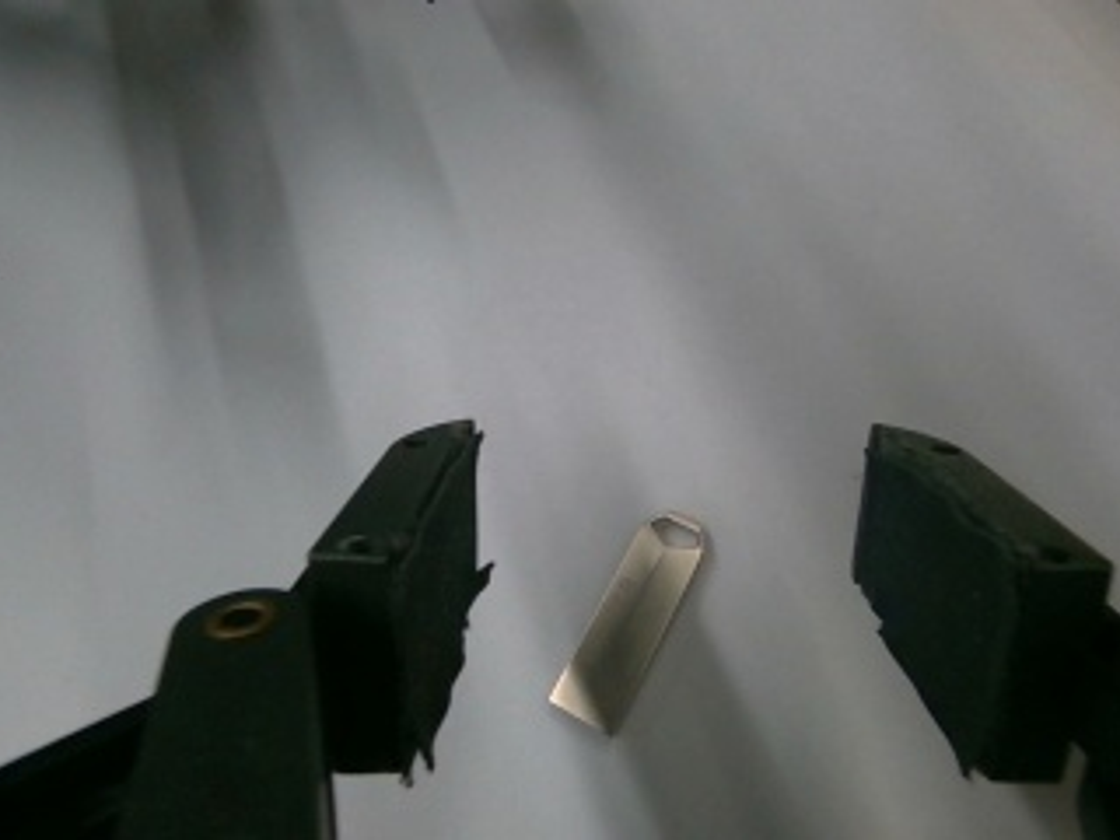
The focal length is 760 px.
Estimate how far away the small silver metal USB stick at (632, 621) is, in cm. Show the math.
Physical size ≈ 3.9 cm
Edge pixels: (581, 719), (688, 518)
Apparent size = √((688 - 581)² + (719 - 518)²) = 228 px
Distance from the camera = focal length · physical size / apparent size = 760 · 3.9 / 228 = 13.0 cm
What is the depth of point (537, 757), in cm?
12.6
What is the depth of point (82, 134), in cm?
20.0
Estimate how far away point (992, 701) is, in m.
0.071
